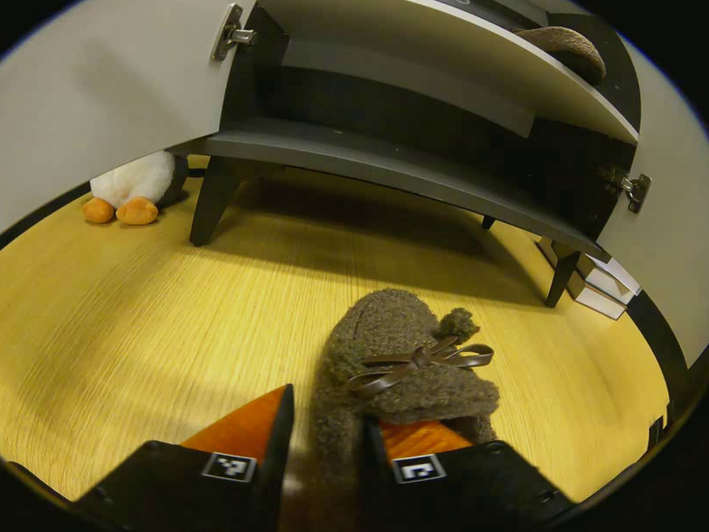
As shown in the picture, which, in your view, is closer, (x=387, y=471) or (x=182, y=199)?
(x=387, y=471)

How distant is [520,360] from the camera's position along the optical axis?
0.23 meters

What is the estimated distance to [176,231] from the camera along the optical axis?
0.26 metres

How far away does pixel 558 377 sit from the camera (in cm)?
21.6

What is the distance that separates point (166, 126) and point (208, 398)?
0.605 ft

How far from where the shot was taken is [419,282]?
293 mm

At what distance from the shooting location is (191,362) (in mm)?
148

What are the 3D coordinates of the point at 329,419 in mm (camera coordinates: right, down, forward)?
(-10, 81, 111)

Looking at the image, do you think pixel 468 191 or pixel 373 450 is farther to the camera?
pixel 468 191

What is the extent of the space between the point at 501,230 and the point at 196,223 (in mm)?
579

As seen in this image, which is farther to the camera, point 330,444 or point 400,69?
point 400,69

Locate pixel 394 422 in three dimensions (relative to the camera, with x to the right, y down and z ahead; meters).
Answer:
(0.018, 0.073, 0.097)

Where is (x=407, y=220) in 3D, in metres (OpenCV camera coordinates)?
(0.086, -0.082, 0.431)

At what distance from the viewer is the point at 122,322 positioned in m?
0.15

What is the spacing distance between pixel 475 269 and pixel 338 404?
30.7cm

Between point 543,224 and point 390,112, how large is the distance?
314 millimetres

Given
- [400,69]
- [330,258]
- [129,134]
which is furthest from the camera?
[400,69]

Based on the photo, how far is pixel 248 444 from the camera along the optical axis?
0.08m

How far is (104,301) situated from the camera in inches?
6.07

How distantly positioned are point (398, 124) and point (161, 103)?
39.7cm

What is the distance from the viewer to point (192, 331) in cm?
16.8

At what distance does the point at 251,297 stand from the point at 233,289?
1.9 centimetres

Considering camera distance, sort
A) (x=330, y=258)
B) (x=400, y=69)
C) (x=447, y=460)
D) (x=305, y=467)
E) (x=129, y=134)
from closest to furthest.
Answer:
(x=447, y=460), (x=129, y=134), (x=305, y=467), (x=330, y=258), (x=400, y=69)
